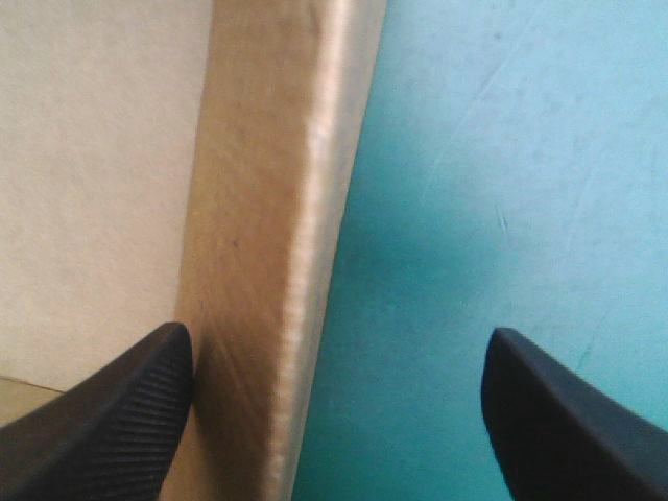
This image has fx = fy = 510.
- The gripper must shift which way to line up with the teal-green cover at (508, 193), left or right?
- Right.
- Tell me the along-axis distance from the gripper's tips to the teal-green cover. (Unit: centimetres) Roughly is fine.
- 6 cm.
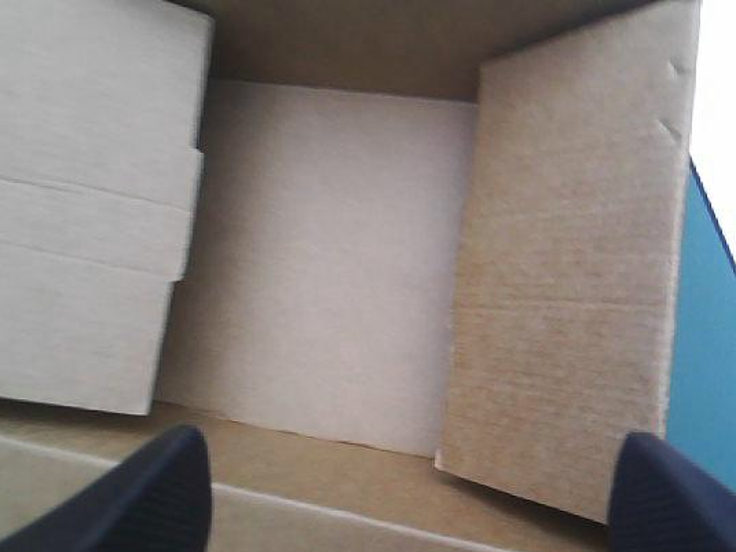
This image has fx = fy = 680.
- The gripper must shift which way to line up with the teal-green cover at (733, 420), left or right?
- Right.
- Tell me the along-axis distance from the gripper's tips to the teal-green cover. (Unit: centimetres) Roughly is fine.
- 17 cm.
